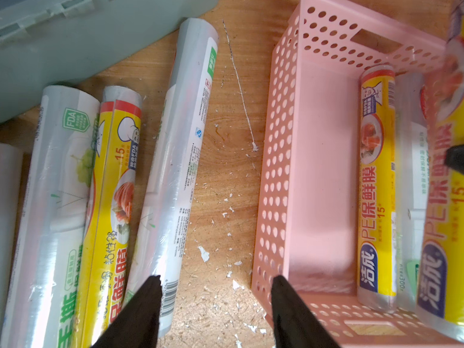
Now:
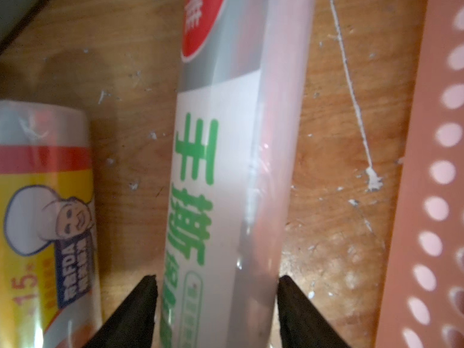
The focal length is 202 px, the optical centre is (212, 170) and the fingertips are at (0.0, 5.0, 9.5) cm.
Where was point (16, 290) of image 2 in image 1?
[116, 153]
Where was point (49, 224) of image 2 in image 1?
[131, 133]
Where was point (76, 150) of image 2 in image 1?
[140, 110]
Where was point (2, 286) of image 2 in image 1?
[113, 150]
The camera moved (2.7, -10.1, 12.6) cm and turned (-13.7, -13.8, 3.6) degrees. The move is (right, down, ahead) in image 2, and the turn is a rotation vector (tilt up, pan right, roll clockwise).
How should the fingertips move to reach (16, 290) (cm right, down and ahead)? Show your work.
Same point in image 1: (116, 153)
Lens distortion: small
Corrected for the turn = (116, 153) rotated by (13.7, 13.8, -3.6) degrees = (165, 110)
Parallax in y = 110 - 290 = -180 px
Pixels from centre = 110 - 170 = -60 px
Depth = (focal length * move down - pixels from centre * move ahead) / parallax = (202 * (-10.1) - (-60) * 12.6) / (-180) = (-2040.2 - (-756)) / (-180) = -1284.2 / (-180) = 7.1 cm
Right of the camera ~ -6.9 cm
Down from the camera ~ 4.0 cm
From the fingertips = (right, down, depth) - fingertips = (-6.9, 4.0, 7.1) - (0.0, 5.0, 9.5) = (-6.9, -1.0, -2.4) cm
Between the fingers? no
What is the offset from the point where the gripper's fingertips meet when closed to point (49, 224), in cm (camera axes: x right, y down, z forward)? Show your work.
Same point in image 1: (131, 133)
Lens distortion: small
Corrected for the turn = (131, 133) rotated by (13.7, 13.8, -3.6) degrees = (176, 88)
Parallax in y = 88 - 224 = -136 px
Pixels from centre = 88 - 170 = -82 px
Depth = (focal length * move down - pixels from centre * move ahead) / parallax = (202 * (-10.1) - (-82) * 12.6) / (-136) = (-2040.2 - (-1033.2)) / (-136) = -1007 / (-136) = 7.4 cm
Right of the camera = (x - centre x) * depth / focal length = (49 - 212) * 7.4 / 202 = -6.0 cm
Down from the camera = (y - centre y) * depth / focal length = (224 - 170) * 7.4 / 202 = 2.0 cm
From the fingertips = (right, down, depth) - fingertips = (-6.0, 2.0, 7.4) - (0.0, 5.0, 9.5) = (-6.0, -3.0, -2.1) cm
Between the fingers? no
